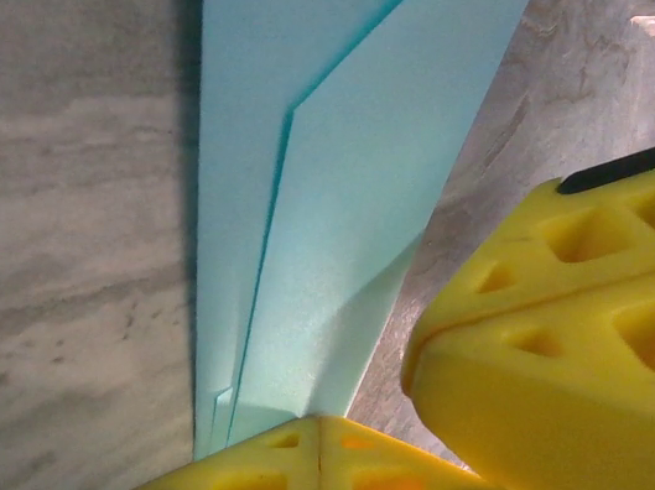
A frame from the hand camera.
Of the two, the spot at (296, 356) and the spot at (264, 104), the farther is the spot at (296, 356).
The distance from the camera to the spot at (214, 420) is 2.8 in.
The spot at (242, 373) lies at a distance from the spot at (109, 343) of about 0.9 in.
